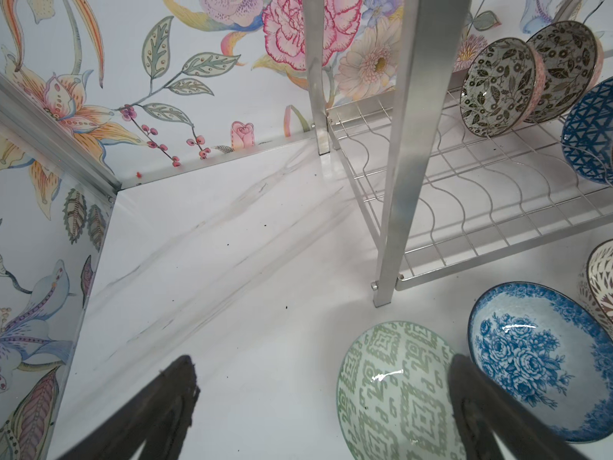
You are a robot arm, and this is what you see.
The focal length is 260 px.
Is the spot at pixel (465, 419) or is the spot at pixel (72, 255) the farther one from the camera? Format: JSON -> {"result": "spot at pixel (72, 255)"}
Depth reading at the spot at pixel (212, 329) (centimeters)? Format: JSON -> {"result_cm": 33.8}
Tell me which of the spot at pixel (425, 50) and the spot at pixel (248, 109) sits nearer to the lens. Format: JSON -> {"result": "spot at pixel (425, 50)"}
